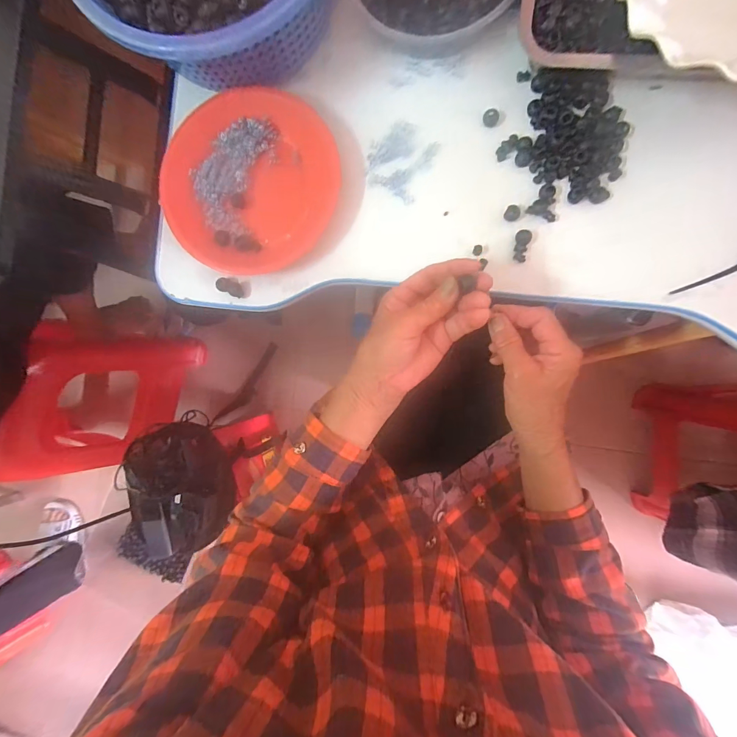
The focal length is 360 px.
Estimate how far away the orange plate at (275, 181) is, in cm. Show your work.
Opposite edges: (251, 87), (251, 276)
Actual size ~ 20.8 cm
Size in pixels = 276 - 87 = 189 px
Depth = focal length * actual size / size in pixels = 360 * 20.8 / 189 = 39.6 cm
